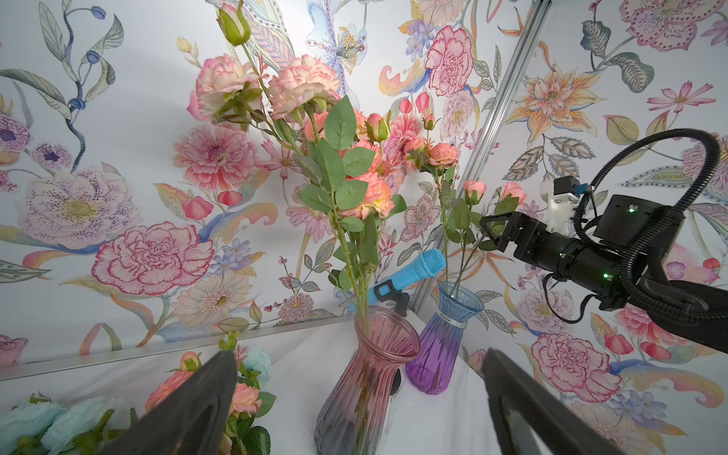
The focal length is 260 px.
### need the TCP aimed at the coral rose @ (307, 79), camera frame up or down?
In image space, the end effector points at the coral rose @ (307, 79) after moving up.

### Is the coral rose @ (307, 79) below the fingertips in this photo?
No.

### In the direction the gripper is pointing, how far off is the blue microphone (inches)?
In the pointing direction, the distance still to close between the jaws and the blue microphone is 13.3 in.

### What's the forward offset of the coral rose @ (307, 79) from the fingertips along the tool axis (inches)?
The approach depth from the fingertips to the coral rose @ (307, 79) is about 8.0 in.

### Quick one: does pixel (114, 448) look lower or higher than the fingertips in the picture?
In the picture, pixel (114, 448) appears lower than the fingertips.

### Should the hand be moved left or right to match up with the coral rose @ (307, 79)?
Aligning the TCP with the coral rose @ (307, 79) requires a shift to the left.

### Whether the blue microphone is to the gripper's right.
Yes.

